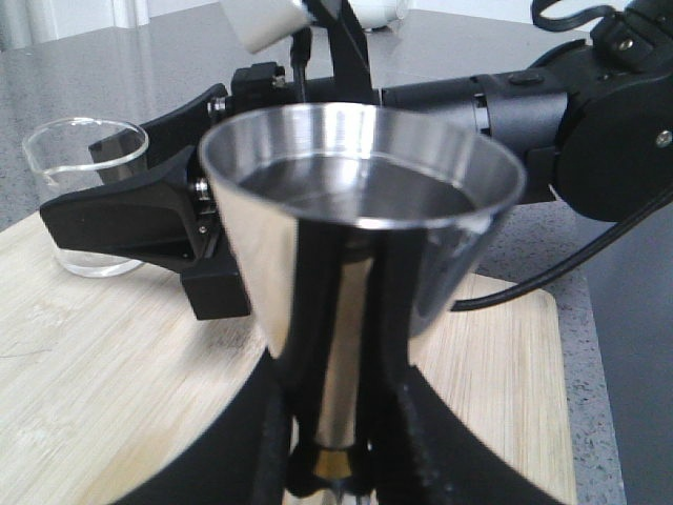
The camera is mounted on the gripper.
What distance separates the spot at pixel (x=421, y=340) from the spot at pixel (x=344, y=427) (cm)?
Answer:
1.9 cm
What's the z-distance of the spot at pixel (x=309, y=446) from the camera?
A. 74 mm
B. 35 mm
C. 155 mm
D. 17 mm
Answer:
A
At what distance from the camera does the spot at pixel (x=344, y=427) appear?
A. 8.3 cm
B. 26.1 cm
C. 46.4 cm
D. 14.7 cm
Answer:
A
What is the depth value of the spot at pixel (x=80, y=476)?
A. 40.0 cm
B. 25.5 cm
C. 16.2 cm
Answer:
C
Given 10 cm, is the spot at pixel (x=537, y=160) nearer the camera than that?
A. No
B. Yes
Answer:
A
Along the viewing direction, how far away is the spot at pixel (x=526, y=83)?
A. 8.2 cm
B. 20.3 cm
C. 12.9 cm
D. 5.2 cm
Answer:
B
